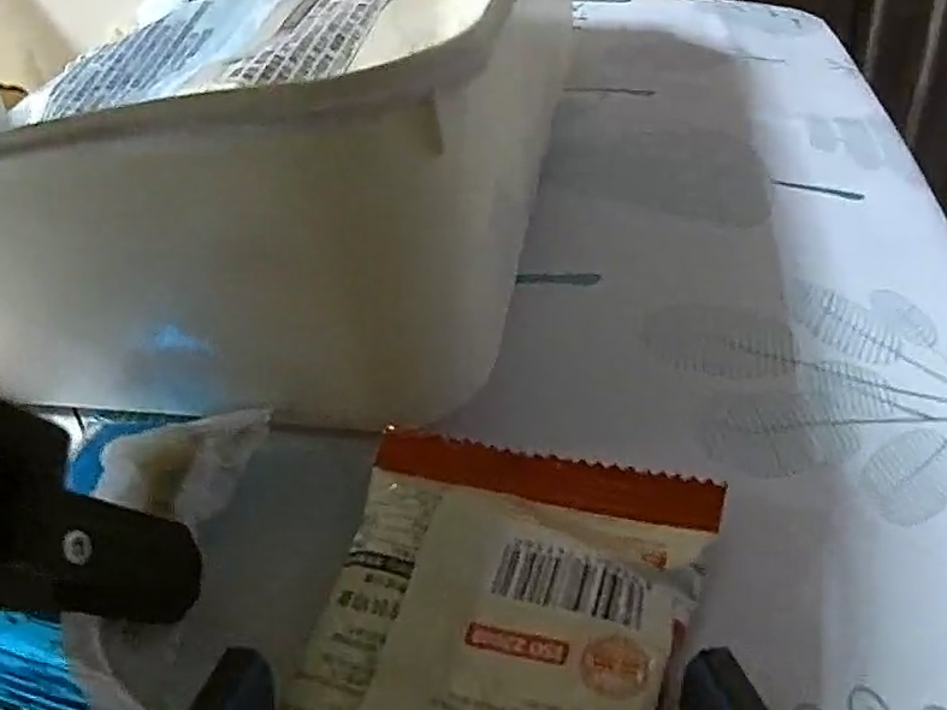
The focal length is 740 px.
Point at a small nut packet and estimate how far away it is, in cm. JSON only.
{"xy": [471, 703], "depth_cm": 11.7}
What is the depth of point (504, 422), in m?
0.17
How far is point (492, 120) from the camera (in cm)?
13.5
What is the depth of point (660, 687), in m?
0.12
